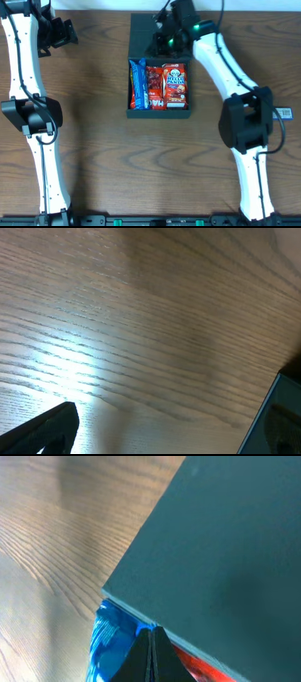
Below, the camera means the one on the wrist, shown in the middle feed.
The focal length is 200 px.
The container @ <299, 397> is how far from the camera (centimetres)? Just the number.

23

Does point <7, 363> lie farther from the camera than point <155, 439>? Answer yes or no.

no

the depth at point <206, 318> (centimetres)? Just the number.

23

